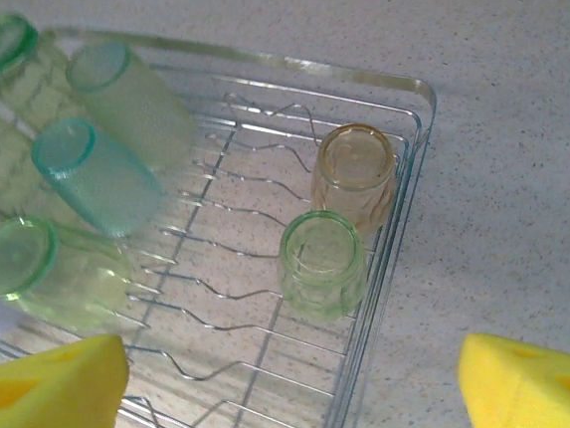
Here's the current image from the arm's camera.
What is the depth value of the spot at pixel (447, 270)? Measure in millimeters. 342 millimetres
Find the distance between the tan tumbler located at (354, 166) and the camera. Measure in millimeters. 283 millimetres
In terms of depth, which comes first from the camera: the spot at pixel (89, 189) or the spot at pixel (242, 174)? the spot at pixel (89, 189)
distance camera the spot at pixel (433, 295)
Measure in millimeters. 336 millimetres
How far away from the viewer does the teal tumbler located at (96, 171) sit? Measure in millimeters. 307 millimetres
